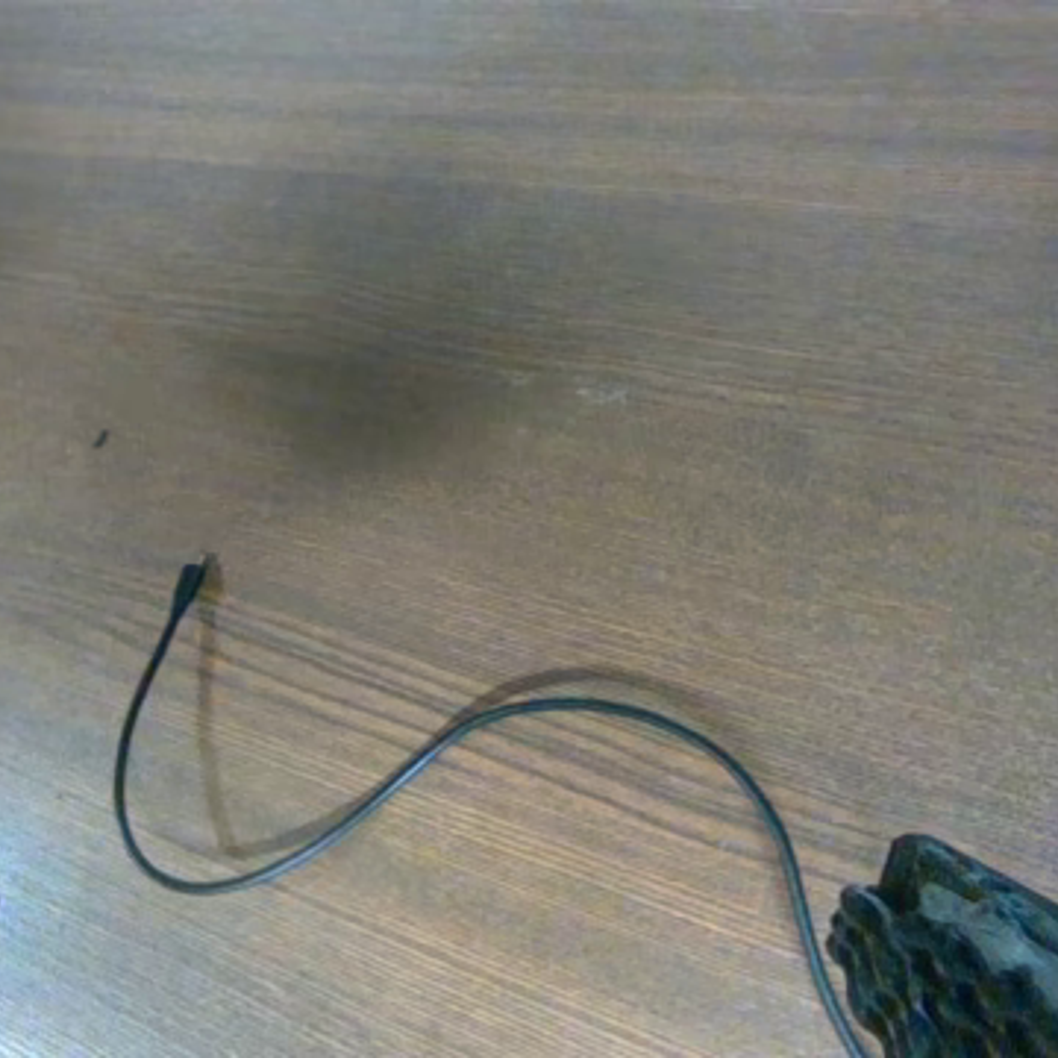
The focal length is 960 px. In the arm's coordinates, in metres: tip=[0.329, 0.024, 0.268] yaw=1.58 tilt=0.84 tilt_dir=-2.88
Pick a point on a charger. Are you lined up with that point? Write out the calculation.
Charger: pixel (407, 771)
Where the gripper would land if lowered vertically: (638, 902)
Gap right in the image ≈ -0.087 m
Gap up in the image ≈ 0.049 m
Image right, in the arm's axes = (cos(yaw), sin(yaw)) = (cos(1.58), sin(1.58)) = (-0.009, 1.000)
Image up, in the arm's axes = (-sin(yaw), cos(yaw)) = (-1.000, -0.009)
Move = gap right · image right + gap up · image up = -0.087 · (-0.009, 1.000) + 0.049 · (-1.000, -0.009) = (-0.048, -0.087) m
Goal = tip + move = (0.329, 0.024) + (-0.048, -0.087) = (0.281, -0.063) m
Length of the move = √((-0.048)² + (-0.087)²) = 0.099 m
Lined up (within 0.02 m)? 0.099 ≥ 0.02, so no
